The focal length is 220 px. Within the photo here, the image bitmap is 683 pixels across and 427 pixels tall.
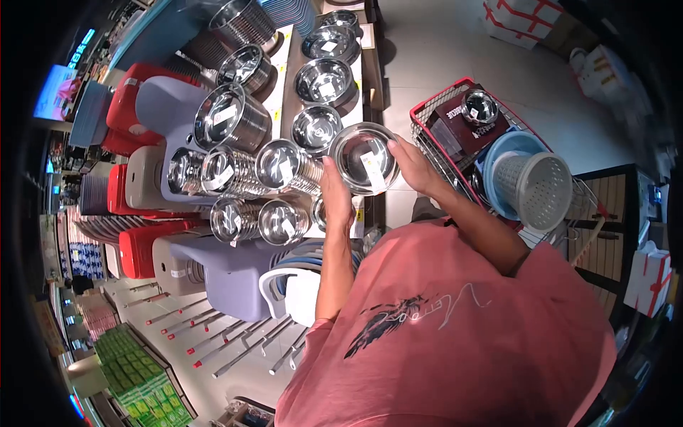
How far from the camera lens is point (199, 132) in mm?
439

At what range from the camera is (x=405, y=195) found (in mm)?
1447

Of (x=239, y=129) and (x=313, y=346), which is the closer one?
(x=313, y=346)

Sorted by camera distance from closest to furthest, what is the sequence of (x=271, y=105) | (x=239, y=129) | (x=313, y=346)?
(x=313, y=346) < (x=239, y=129) < (x=271, y=105)

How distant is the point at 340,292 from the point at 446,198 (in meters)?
0.256

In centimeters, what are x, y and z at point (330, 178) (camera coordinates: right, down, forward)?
(-3.5, -6.7, 35.9)

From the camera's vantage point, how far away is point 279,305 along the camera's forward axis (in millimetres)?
800

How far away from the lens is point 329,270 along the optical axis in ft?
1.276

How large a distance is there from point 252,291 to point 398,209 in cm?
102.8

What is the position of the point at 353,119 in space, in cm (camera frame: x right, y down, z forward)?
(0.6, -32.3, 66.3)

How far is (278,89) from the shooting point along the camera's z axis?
1.877 feet

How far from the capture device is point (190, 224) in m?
1.126

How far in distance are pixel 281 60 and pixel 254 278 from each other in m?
0.810

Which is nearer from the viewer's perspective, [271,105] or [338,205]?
[338,205]

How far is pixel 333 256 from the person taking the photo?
1.259 feet

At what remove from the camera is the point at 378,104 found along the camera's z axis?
1.298m

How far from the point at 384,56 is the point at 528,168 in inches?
58.81

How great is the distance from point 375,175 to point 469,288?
267 millimetres

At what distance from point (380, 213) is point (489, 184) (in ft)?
2.707

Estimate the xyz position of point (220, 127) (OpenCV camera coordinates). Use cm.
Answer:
(-40.5, -27.7, 53.8)

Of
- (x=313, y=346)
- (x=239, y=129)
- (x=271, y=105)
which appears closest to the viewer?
(x=313, y=346)

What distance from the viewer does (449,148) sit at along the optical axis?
78.9 centimetres
